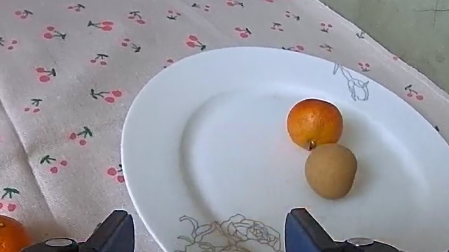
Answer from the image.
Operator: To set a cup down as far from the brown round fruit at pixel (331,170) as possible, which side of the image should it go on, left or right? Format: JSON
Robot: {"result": "left"}
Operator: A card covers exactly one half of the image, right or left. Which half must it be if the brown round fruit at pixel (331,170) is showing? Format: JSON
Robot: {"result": "left"}
